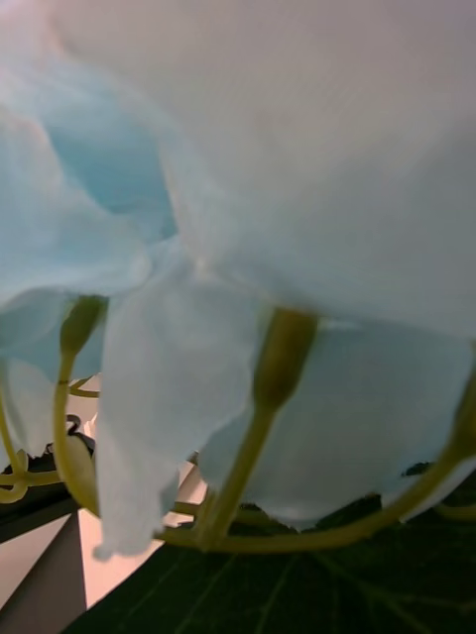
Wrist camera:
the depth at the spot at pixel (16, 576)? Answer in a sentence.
The distance from the camera to the spot at pixel (16, 576) is 2.50 m.
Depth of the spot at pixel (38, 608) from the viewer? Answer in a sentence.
The spot at pixel (38, 608) is at a depth of 2.25 m.
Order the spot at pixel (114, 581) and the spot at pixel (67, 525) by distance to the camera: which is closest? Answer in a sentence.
Measured from the camera, the closer of the spot at pixel (114, 581) and the spot at pixel (67, 525) is the spot at pixel (114, 581).
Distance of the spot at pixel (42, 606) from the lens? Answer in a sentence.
The range from the camera to the spot at pixel (42, 606) is 2.23 m.
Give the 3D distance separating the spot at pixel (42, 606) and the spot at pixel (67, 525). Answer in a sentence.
The straight-line distance between the spot at pixel (42, 606) and the spot at pixel (67, 525) is 0.44 m.
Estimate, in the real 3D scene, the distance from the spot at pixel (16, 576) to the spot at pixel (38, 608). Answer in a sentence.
In the real scene, the spot at pixel (16, 576) and the spot at pixel (38, 608) are separated by 0.37 m, point to point.
